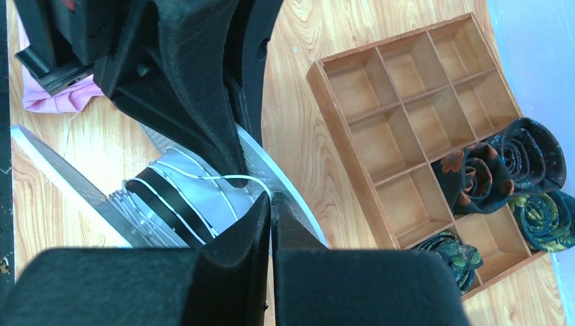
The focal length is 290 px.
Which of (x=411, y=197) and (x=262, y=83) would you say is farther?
(x=411, y=197)

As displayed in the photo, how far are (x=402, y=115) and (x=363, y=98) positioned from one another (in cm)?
6.2

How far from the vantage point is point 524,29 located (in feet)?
1.460

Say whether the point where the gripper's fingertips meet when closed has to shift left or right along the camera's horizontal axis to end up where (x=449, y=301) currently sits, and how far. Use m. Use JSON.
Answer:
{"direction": "right", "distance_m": 0.023}

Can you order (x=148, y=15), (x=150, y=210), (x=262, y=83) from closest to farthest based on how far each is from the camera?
(x=148, y=15)
(x=262, y=83)
(x=150, y=210)

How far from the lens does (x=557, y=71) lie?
16.12 inches

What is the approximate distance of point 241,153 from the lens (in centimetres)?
13.9

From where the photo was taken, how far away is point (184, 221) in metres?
0.166

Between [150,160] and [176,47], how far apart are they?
0.326m

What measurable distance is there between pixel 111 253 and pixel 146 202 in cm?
14.2

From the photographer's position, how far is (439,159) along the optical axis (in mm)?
382

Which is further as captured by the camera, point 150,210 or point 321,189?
point 321,189

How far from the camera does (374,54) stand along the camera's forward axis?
39.1cm

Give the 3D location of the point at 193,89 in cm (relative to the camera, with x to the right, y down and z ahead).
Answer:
(-2.8, -2.2, 8.9)

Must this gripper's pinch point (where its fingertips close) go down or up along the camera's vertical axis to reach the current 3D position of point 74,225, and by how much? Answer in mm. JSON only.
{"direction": "down", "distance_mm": 55}

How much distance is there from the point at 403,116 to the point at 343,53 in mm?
114

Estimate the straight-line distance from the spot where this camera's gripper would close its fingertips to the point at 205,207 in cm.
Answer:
4.7

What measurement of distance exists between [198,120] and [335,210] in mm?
314

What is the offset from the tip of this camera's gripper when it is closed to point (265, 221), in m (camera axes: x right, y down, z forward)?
(-0.001, 0.002, -0.043)

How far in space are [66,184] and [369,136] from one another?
0.369 meters

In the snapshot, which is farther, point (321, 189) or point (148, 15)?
point (321, 189)

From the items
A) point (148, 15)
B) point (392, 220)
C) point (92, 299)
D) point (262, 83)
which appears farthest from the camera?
point (392, 220)

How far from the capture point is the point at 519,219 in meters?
0.378

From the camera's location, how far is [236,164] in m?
0.142

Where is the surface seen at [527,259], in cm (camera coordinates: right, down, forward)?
(31.9, 12.9, 37.9)

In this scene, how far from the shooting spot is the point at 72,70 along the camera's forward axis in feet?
0.368

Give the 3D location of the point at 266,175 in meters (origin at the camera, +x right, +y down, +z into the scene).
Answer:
(-0.009, 0.007, 0.141)
